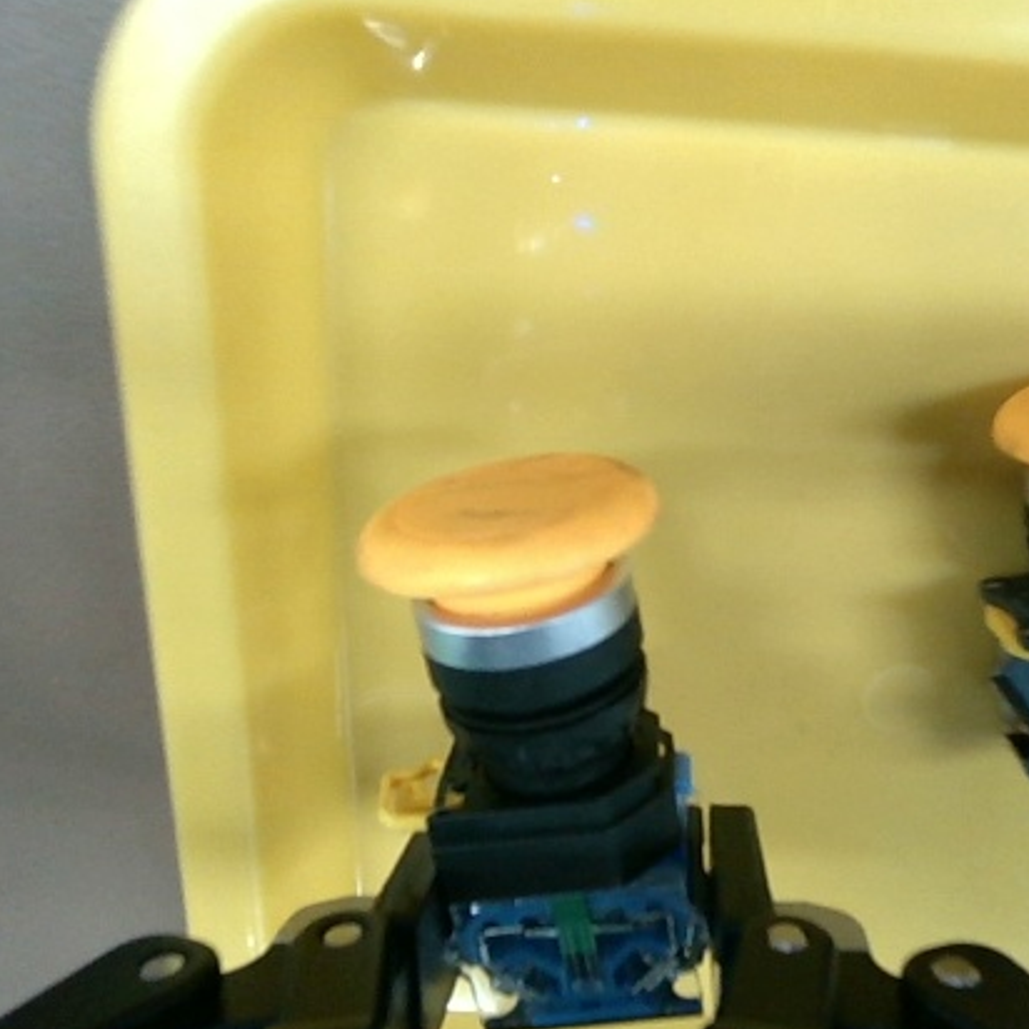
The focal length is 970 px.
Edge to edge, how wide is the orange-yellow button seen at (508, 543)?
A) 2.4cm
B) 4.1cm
B) 4.1cm
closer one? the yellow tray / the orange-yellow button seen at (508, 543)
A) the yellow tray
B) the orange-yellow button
B) the orange-yellow button
